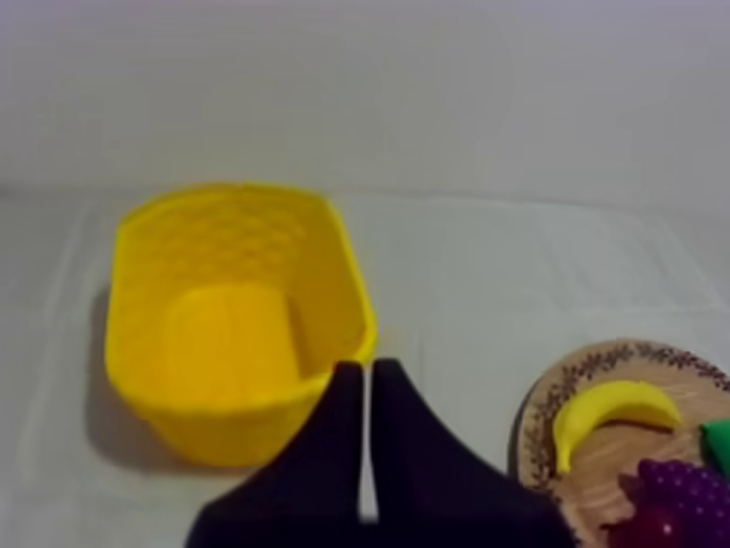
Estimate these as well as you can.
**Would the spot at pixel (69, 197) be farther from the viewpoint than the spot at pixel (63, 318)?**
Yep

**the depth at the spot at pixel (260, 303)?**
547 mm

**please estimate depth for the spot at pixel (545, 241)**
708 mm

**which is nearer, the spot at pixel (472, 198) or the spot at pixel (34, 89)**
The spot at pixel (34, 89)

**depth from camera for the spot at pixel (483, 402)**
501 mm

